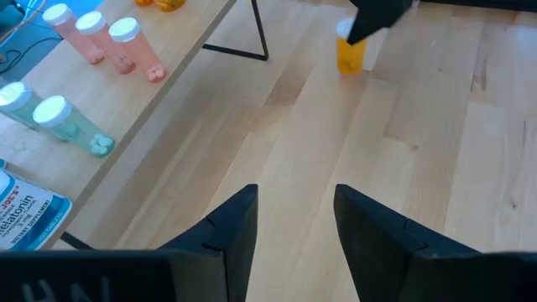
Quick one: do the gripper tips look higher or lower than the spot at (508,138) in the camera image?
Lower
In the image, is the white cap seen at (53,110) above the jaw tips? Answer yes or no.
Yes
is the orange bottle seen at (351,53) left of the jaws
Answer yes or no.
No
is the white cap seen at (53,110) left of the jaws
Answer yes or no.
Yes
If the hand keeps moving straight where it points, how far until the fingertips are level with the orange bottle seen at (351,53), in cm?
~32.9 centimeters
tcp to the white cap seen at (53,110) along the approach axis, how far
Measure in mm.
~109 millimeters
